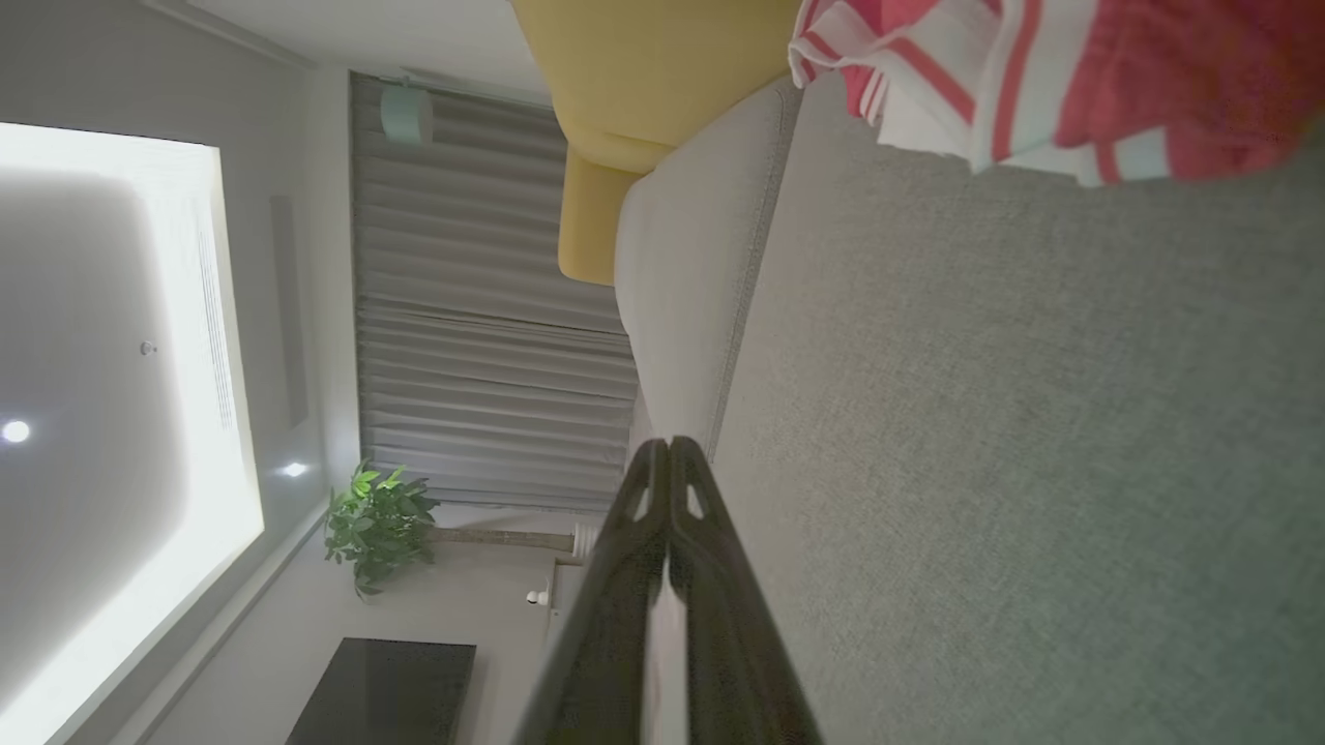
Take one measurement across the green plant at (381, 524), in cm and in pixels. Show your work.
Real size: about 75.4 cm
Opposite edges: (373, 593), (387, 473)
Apparent size = sqrt((387 - 373)^2 + (593 - 473)^2) = 121 px
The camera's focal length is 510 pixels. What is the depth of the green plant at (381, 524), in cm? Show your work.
Depth = focal length * real size / apparent size = 510 * 75.4 / 121 = 317.8 cm
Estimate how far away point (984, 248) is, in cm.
16.0
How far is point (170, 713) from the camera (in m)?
2.246
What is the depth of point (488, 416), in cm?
382.7
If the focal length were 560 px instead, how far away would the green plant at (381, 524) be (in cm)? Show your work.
Depth = focal length * real size / apparent size = 560 * 75.4 / 121 = 349.0 cm
